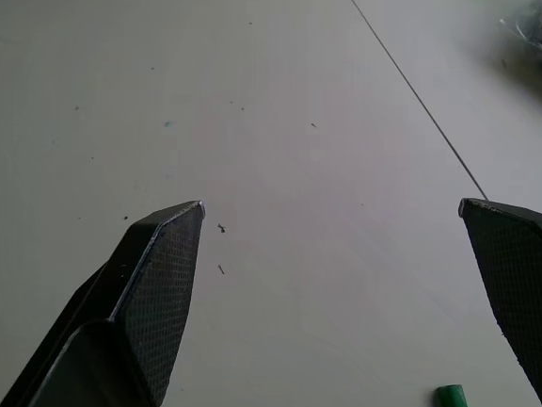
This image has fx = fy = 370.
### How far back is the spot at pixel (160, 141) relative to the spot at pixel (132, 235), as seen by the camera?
14.6 centimeters more distance.

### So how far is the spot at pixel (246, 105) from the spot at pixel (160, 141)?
Roughly 6.5 centimeters.

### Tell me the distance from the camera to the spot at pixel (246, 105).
25.3 centimeters from the camera.

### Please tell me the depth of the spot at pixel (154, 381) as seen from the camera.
The camera is 7.0 centimeters from the spot at pixel (154, 381).

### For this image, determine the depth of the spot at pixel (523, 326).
Approximately 7.4 centimeters.

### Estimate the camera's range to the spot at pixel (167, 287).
Around 7.5 centimeters.

